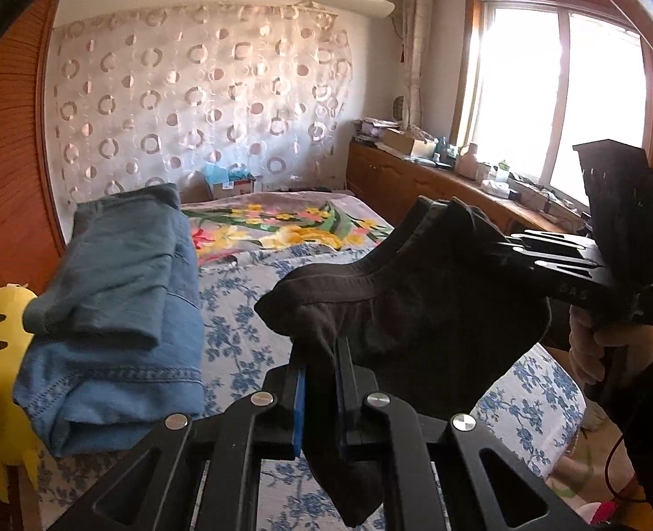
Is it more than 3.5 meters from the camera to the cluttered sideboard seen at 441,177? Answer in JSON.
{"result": false}
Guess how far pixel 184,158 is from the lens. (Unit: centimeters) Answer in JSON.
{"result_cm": 167.3}
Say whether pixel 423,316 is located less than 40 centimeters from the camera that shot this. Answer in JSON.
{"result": true}
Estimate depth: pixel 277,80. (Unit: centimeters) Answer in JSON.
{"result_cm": 166.3}
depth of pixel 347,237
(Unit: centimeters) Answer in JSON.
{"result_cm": 116.7}
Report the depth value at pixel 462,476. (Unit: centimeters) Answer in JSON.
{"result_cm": 4.7}
